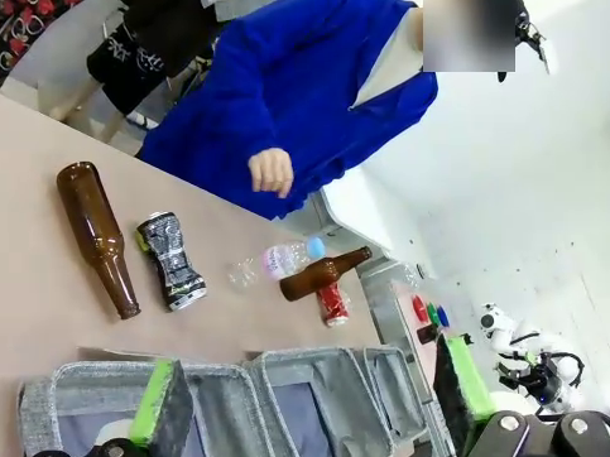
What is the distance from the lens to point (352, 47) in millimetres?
885

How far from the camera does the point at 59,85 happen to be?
1.747 m

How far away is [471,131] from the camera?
263.8 centimetres

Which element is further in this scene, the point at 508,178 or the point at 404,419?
the point at 508,178

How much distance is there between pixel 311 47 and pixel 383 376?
2.609 feet

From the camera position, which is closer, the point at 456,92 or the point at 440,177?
the point at 456,92

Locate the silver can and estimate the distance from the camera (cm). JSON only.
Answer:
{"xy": [172, 260], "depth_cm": 59.2}

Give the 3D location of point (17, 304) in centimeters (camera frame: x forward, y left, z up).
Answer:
(39.5, 29.1, -7.6)

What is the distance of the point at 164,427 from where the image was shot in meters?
0.114

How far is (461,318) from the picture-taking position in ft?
10.202

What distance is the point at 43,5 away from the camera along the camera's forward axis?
997mm

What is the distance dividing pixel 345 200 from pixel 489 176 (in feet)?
6.070

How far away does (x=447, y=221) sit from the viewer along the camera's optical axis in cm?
337.5

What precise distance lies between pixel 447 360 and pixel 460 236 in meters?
3.355

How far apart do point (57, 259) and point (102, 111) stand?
1.690m

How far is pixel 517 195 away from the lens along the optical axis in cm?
318.3

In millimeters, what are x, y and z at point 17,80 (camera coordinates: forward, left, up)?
(1617, 1223, 643)

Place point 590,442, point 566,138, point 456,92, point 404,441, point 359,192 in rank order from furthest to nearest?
point 566,138, point 456,92, point 359,192, point 404,441, point 590,442
